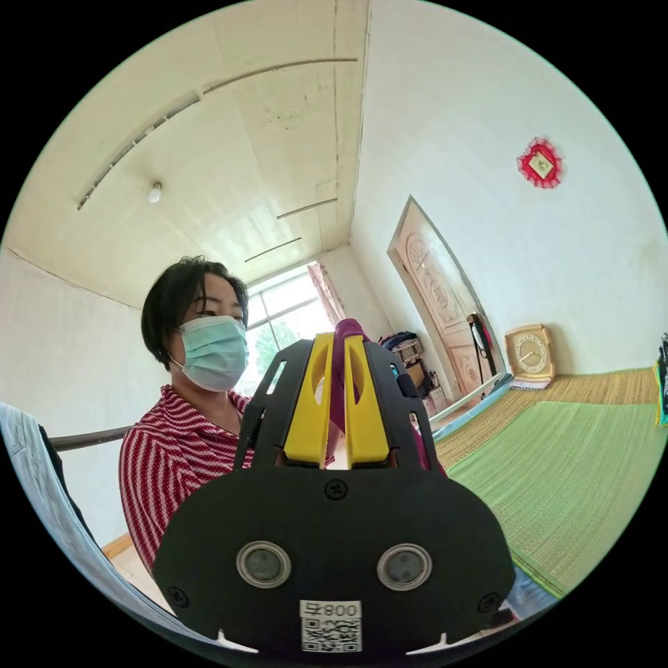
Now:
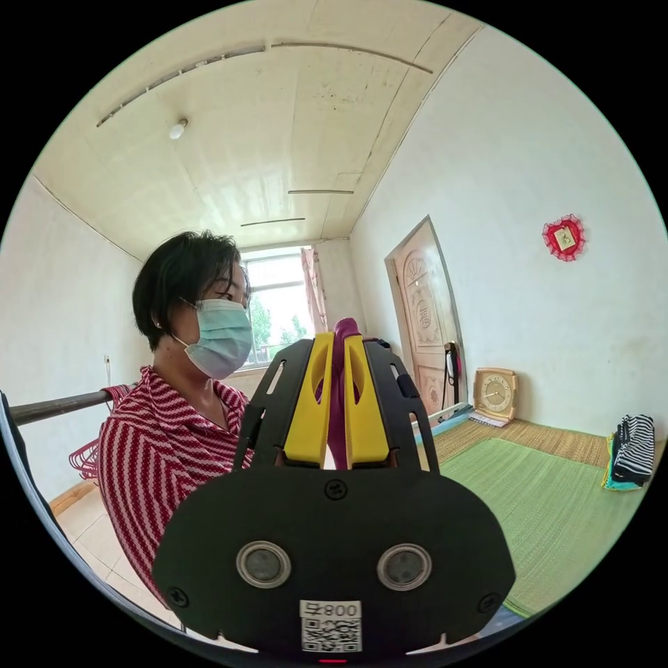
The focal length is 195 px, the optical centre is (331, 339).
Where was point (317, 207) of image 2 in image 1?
[309, 223]
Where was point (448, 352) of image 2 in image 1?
[472, 325]
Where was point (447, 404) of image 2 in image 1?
[486, 378]
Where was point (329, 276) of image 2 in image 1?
[341, 284]
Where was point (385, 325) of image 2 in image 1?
[406, 316]
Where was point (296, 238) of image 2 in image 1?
[300, 258]
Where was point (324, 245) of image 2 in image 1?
[328, 257]
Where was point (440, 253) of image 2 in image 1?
[434, 228]
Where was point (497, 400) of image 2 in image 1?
[534, 360]
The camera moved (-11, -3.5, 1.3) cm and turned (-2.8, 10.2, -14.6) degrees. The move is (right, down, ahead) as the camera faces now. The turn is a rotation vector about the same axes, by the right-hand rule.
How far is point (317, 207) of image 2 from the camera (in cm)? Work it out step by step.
Match in image 1: (309, 223)
Lens distortion: too large to triangulate
Depth ≈ 228.6 cm
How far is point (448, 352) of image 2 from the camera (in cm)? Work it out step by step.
Match in image 1: (472, 325)
Lens distortion: too large to triangulate
Depth ≈ 144.8 cm
